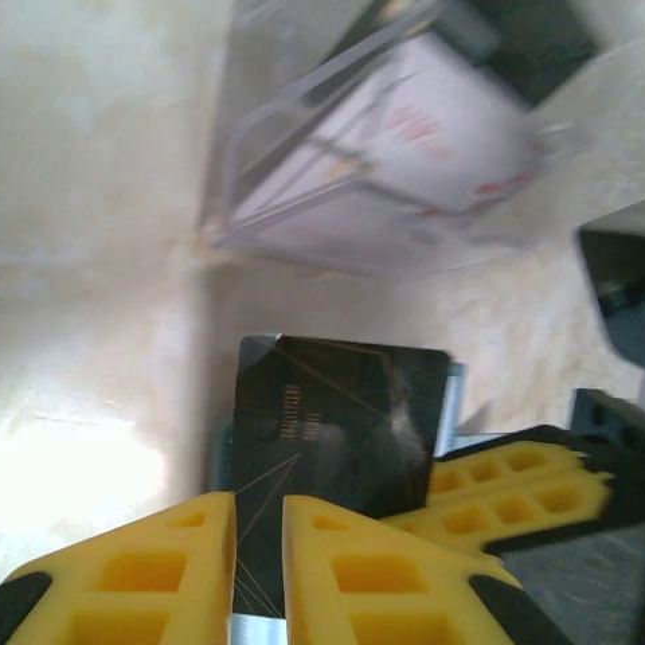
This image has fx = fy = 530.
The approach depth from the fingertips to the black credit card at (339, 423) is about 4.1 centimetres.
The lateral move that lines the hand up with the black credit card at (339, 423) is 2.0 centimetres right.
